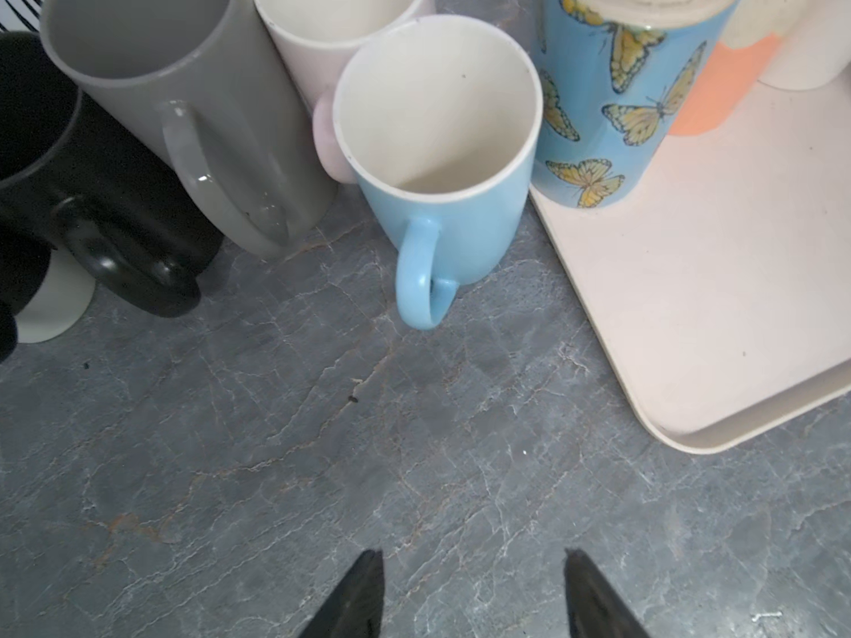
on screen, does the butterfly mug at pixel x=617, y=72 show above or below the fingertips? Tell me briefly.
The butterfly mug at pixel x=617, y=72 appears above the fingertips in the picture.
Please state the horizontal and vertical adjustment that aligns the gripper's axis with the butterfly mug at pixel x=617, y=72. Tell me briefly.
Shift 2.5 in right and 4.5 in up.
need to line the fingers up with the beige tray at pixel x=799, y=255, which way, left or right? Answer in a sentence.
From the hand's current position, the beige tray at pixel x=799, y=255 is to the right.
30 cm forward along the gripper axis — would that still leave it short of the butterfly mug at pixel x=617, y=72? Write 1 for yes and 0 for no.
0
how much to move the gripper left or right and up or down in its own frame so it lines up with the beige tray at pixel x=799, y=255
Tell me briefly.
Shift 8.1 in right and 1.2 in up.
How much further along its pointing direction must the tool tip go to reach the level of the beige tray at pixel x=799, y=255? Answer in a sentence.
Along where the gripper points, the separation between its tips and the beige tray at pixel x=799, y=255 is 6.8 in.
